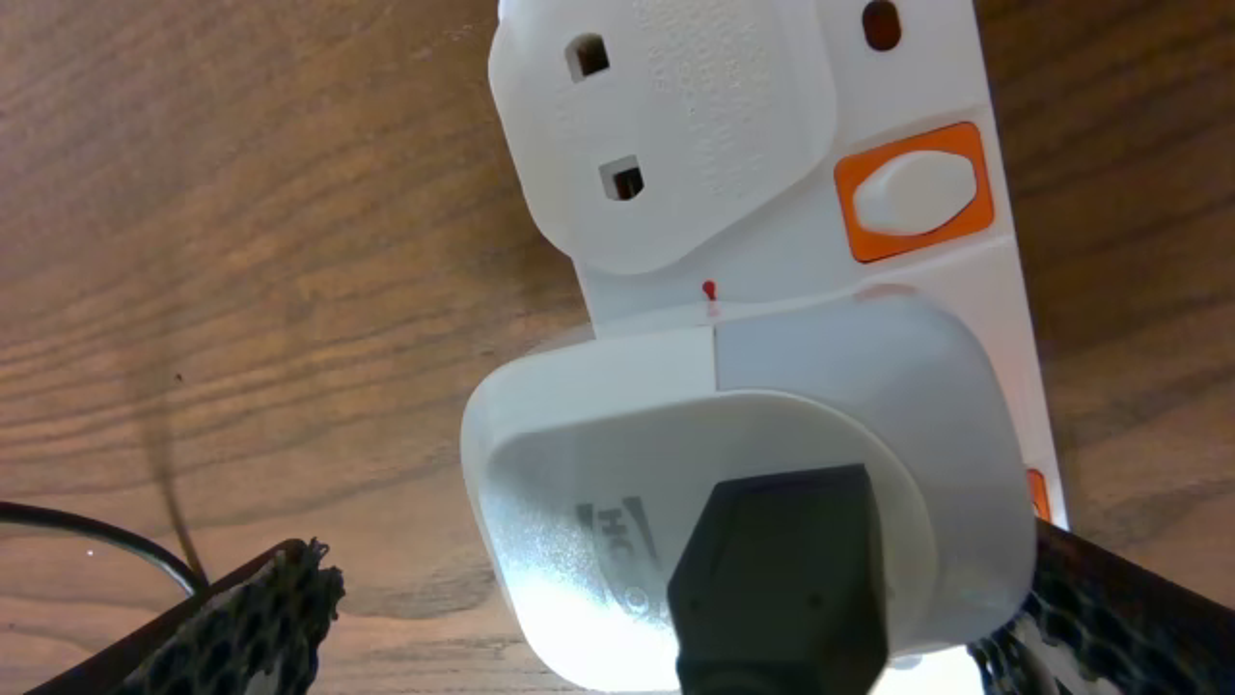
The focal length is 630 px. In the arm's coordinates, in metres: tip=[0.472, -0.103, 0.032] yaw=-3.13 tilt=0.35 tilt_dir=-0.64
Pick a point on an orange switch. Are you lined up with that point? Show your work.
Orange switch: at (877, 244)
Going straight down, the gripper lands at: (610, 574)
Error right in the picture ≈ 0.035 m
Error up in the picture ≈ 0.049 m
Picture right, in the arm's axes = (cos(yaw), sin(yaw)) = (cos(-3.13), sin(-3.13)) = (-1.000, -0.012)
Picture up, in the arm's axes = (-sin(yaw), cos(yaw)) = (0.012, -1.000)
Move = error right * picture right + error up * picture up = 0.035 * (-1.000, -0.012) + 0.049 * (0.012, -1.000) = (-0.034, -0.049) m
Goal = tip + move = (0.472, -0.103) + (-0.034, -0.049) = (0.438, -0.152) m
Length of the move = sqrt((-0.034)^2 + (-0.049)^2) = 0.060 m
Lined up (within 0.02 m)? 0.060 >= 0.02, so no
